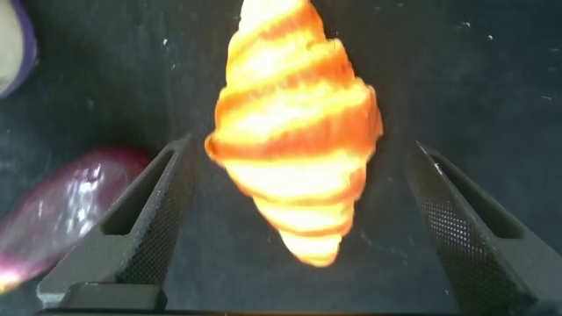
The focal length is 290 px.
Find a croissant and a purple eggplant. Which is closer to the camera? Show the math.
Croissant: at (291, 141), depth ~ 11.9 cm
Purple eggplant: at (47, 224), depth ~ 14.5 cm
Depths: 11.9 < 14.5
Answer: croissant
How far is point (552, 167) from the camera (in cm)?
16.8
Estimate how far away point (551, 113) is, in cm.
15.7
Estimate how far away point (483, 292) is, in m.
0.077
